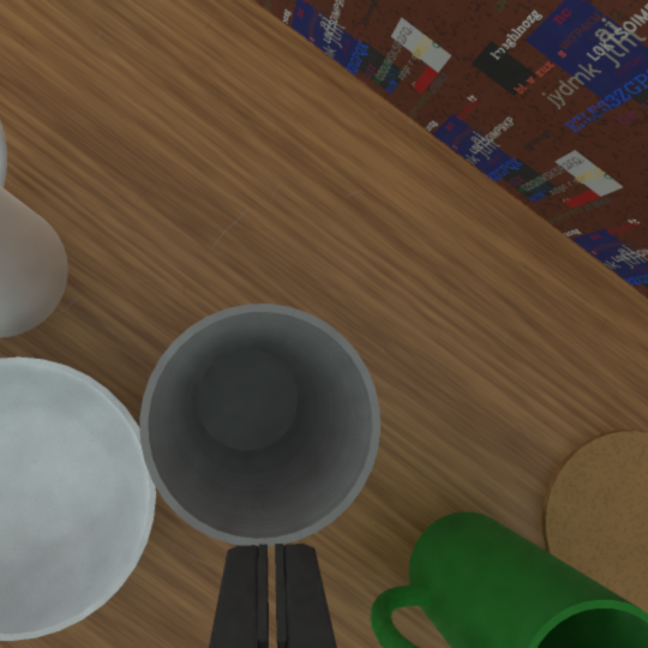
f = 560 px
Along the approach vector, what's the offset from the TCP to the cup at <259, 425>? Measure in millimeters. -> 177 millimeters from the fingertips.
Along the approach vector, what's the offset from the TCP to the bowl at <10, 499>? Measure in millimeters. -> 151 millimeters from the fingertips.
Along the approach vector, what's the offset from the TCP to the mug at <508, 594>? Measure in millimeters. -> 82 millimeters from the fingertips.
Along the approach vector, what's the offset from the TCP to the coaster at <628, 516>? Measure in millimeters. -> 168 millimeters from the fingertips.
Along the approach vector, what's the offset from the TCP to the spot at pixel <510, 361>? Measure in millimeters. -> 206 millimeters from the fingertips.
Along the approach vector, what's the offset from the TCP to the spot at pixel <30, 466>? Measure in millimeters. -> 159 millimeters from the fingertips.
